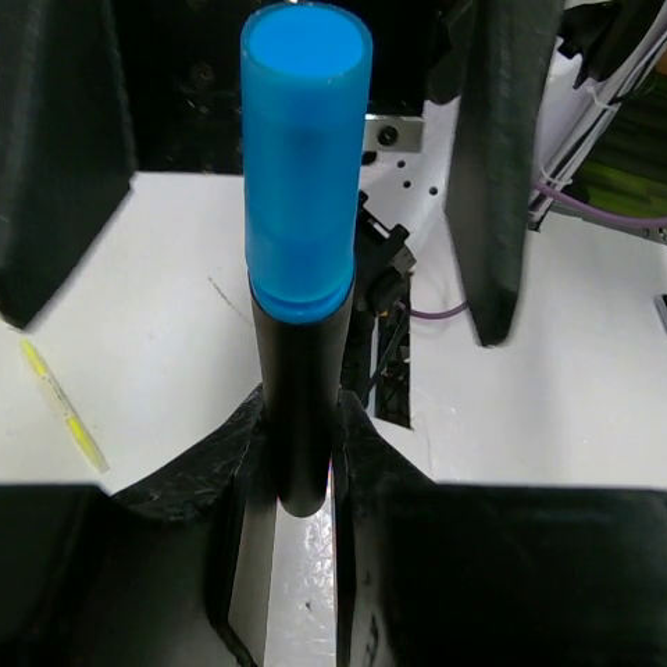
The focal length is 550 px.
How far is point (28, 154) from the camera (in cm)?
9.0
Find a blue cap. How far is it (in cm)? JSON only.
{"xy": [305, 52], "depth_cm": 6.0}
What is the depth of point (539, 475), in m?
0.531
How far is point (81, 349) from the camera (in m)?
0.485
